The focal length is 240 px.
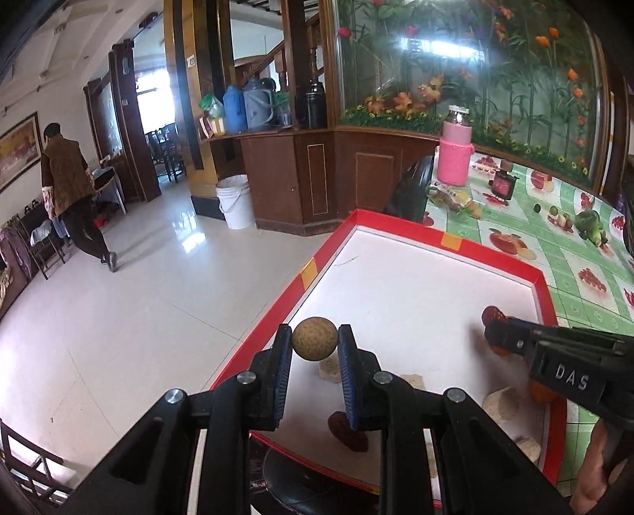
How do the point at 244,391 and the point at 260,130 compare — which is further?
the point at 260,130

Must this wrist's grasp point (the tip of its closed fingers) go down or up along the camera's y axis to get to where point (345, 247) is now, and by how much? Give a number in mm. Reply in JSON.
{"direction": "up", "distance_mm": 58}

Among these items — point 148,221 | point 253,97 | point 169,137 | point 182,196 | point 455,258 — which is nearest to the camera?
point 455,258

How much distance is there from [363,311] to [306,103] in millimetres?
1424

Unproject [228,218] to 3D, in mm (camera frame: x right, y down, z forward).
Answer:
(-684, -396, 1835)

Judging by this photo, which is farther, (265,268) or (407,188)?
(265,268)

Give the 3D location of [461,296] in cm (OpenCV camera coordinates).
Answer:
(14.9, 2.9, 21.7)

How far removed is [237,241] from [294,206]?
50.8 cm

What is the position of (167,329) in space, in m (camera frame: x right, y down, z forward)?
(-0.801, 0.336, 1.130)

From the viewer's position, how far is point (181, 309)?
4.082 feet

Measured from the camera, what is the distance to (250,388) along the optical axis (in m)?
0.072

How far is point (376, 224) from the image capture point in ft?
0.958

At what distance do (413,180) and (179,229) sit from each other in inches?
82.41

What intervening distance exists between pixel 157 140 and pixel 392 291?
4359mm

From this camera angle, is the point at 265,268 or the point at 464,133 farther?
the point at 265,268

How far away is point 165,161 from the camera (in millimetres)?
3225

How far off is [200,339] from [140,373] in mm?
394

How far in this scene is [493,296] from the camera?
0.699 ft

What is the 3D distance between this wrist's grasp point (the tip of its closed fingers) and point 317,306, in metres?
0.083

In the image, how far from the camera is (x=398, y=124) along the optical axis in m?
1.161

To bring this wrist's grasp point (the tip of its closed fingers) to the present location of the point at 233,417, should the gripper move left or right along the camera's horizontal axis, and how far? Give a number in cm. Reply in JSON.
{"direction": "left", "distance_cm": 2.3}

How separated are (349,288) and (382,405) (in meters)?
0.164

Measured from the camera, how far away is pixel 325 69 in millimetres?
1063

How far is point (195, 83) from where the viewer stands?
4.235ft

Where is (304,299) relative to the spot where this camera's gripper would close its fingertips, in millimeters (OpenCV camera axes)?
(-9, -7, 87)

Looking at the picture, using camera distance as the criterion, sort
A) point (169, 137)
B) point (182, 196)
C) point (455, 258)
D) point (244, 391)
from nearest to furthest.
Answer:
point (244, 391) → point (455, 258) → point (182, 196) → point (169, 137)

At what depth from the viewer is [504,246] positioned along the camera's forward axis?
11.50 inches
